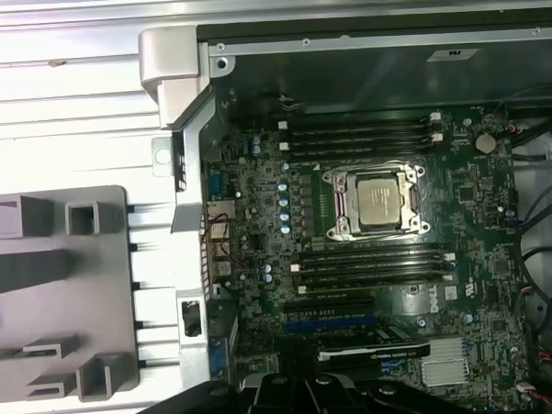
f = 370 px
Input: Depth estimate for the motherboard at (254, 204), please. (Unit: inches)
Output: It's 14.1 inches away.
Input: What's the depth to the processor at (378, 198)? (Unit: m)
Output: The processor at (378, 198) sits about 0.354 metres away.
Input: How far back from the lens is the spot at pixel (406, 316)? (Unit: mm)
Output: The depth is 355 millimetres.
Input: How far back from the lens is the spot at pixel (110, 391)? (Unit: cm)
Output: It's roughly 31.7 centimetres from the lens.
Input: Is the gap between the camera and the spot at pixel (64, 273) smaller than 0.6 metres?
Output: yes
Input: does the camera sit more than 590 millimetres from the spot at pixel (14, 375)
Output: no
